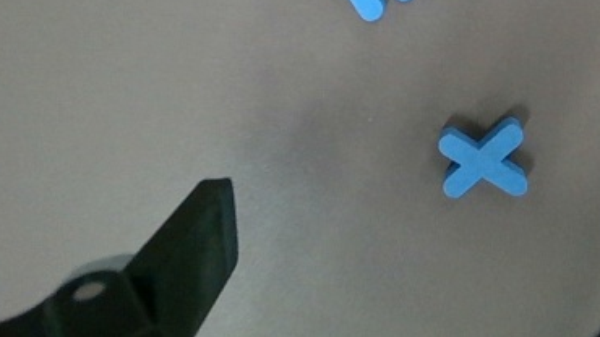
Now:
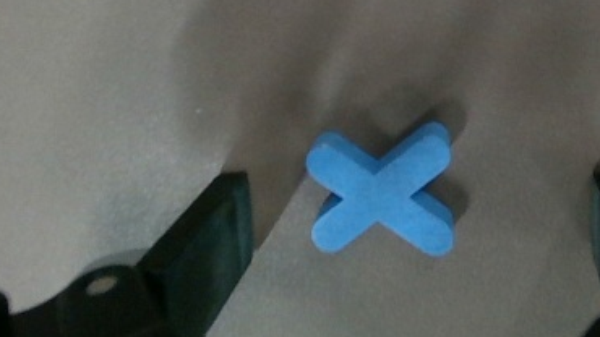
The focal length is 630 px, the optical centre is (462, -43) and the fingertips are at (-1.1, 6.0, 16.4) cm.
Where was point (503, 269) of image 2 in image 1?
[558, 203]
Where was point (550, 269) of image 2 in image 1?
[587, 202]
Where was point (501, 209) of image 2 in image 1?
[554, 166]
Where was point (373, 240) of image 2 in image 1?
[480, 189]
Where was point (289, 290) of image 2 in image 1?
[428, 224]
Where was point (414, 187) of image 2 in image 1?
[502, 156]
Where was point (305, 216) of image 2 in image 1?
[438, 177]
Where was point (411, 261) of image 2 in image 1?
[502, 200]
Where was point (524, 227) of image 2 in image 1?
[569, 176]
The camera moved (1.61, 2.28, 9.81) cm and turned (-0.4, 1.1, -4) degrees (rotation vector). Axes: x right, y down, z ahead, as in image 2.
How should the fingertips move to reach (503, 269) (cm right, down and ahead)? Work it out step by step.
In image 1: (558, 203)
Lens distortion: small
With the camera's turn undone = (558, 203) rotated by (0.4, -1.1, 4) degrees = (528, 203)
Shift in y = 203 − 269 = -66 px
Pixels from centre = 203 − (-43) = 246 px
Depth = (focal length × move down − pixels from centre × move ahead) ÷ shift = (630 × 2.28 − 246 × 9.81) ÷ (-66) = (1436.4 − 2413.26) ÷ (-66) = -976.86 ÷ (-66) = 14.8 cm
Right of the camera = (x − centre x) × depth ÷ focal length = (503 − 462) × 14.8 ÷ 630 = 1.0 cm
Down from the camera = (y − centre y) × depth ÷ focal length = (269 − (-43)) × 14.8 ÷ 630 = 7.3 cm
Offset = (right, down, depth) − fingertips = (1.0, 7.3, 14.8) − (-1.1, 6.0, 16.4) = (2.1, 1.3, -1.6) cm
Between the fingers? maybe
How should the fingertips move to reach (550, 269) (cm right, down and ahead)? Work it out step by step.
In image 1: (587, 202)
Lens distortion: small
With the camera's turn undone = (587, 202) rotated by (0.4, -1.1, 4) degrees = (557, 204)
Shift in y = 204 − 269 = -65 px
Pixels from centre = 204 − (-43) = 247 px
Depth = (focal length × move down − pixels from centre × move ahead) ÷ shift = (630 × 2.28 − 247 × 9.81) ÷ (-65) = (1436.4 − 2423.07) ÷ (-65) = -986.67 ÷ (-65) = 15.2 cm
Right of the camera = (x − centre x) × depth ÷ focal length = (550 − 462) × 15.2 ÷ 630 = 2.1 cm
Down from the camera = (y − centre y) × depth ÷ focal length = (269 − (-43)) × 15.2 ÷ 630 = 7.5 cm
Offset = (right, down, depth) − fingertips = (2.1, 7.5, 15.2) − (-1.1, 6.0, 16.4) = (3.2, 1.5, -1.2) cm
Between the fingers? maybe
